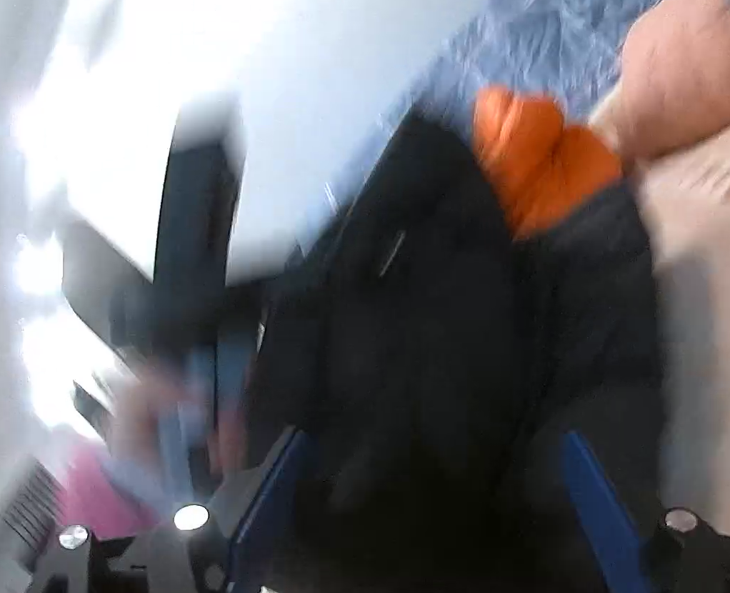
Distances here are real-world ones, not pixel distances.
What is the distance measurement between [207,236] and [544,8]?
1.168 meters

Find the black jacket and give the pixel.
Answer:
(433, 362)

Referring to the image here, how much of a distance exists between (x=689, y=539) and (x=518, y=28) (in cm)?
126.7

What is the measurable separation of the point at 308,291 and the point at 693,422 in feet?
0.624

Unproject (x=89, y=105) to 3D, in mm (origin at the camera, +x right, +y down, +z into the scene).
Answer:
(-1472, -992, 1827)

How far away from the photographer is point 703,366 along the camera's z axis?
0.163 m

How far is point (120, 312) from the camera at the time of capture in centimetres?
19.9

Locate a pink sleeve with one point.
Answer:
(90, 491)

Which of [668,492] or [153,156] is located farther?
[153,156]

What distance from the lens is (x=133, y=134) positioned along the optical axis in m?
1.853

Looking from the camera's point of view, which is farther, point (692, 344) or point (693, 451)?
point (692, 344)

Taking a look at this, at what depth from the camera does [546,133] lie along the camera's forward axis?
1.513ft

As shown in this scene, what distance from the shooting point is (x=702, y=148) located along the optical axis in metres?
0.311

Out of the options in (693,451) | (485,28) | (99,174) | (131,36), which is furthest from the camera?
(99,174)

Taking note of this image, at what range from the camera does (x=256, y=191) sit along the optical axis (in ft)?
5.836

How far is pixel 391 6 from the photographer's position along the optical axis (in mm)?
1240

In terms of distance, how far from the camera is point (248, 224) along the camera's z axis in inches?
74.00

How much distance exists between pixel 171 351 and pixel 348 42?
145.4 cm

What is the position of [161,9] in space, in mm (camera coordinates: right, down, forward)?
(-931, -1227, 1470)
